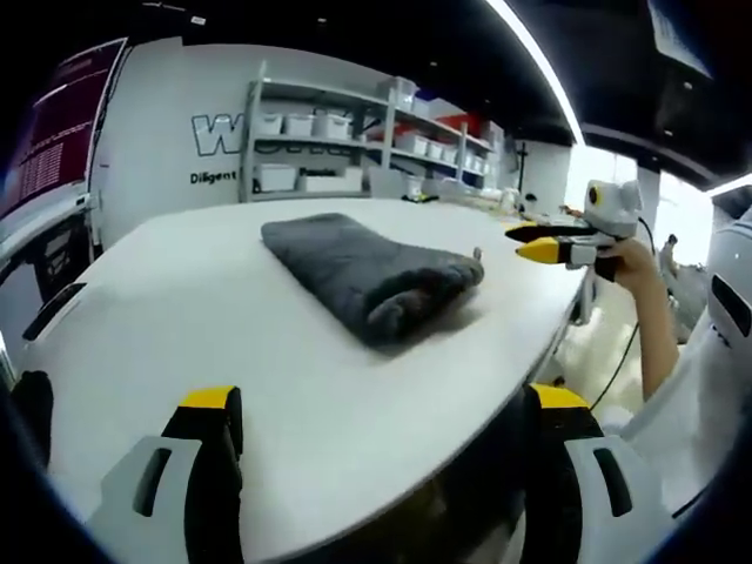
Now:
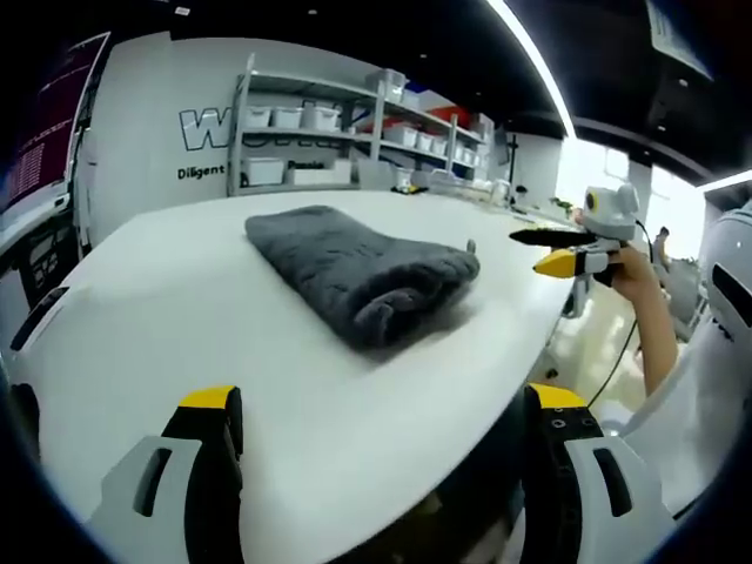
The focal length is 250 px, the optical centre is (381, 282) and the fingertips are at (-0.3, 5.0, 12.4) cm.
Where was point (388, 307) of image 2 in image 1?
[398, 307]
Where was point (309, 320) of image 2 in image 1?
[323, 320]
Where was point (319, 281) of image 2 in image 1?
[333, 283]
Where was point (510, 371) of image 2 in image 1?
[510, 369]
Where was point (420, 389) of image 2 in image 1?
[425, 383]
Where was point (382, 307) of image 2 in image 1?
[392, 307]
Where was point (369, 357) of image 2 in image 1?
[378, 356]
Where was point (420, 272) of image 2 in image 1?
[427, 276]
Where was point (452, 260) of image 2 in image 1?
[458, 266]
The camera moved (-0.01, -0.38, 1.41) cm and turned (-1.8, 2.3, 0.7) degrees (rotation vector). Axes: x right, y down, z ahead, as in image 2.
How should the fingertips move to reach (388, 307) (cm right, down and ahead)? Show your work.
Same point in image 1: (398, 307)
Lens distortion: small
Corrected for the turn = (398, 307) rotated by (1.8, -2.3, -0.7) degrees = (388, 299)
Shift in y = 299 - 307 = -8 px, too small to triangulate
Depth by eye: about 16.0 cm
Right of the camera = (x - centre x) * depth / focal length = (388 - 381) * 16.0 / 250 = 0.4 cm
Down from the camera = (y - centre y) * depth / focal length = (307 - 282) * 16.0 / 250 = 1.6 cm
From the fingertips = (right, down, depth) - fingertips = (0.4, 1.6, 16.0) - (-0.3, 5.0, 12.4) = (0.7, -3.4, 3.6) cm
Is that point where the fingertips would close? no
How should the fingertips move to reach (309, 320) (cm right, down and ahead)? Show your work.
Same point in image 1: (323, 320)
Lens distortion: small
Corrected for the turn = (323, 320) rotated by (1.8, -2.3, -0.7) degrees = (313, 313)
Shift in y = 313 - 320 = -7 px, too small to triangulate
Depth by eye: about 19.0 cm
Right of the camera: about -5.7 cm
Down from the camera: about 3.0 cm
From the fingertips = (right, down, depth) - fingertips = (-5.7, 3.0, 19.0) - (-0.3, 5.0, 12.4) = (-5.4, -2.0, 6.6) cm
Is that point where the fingertips would close? no
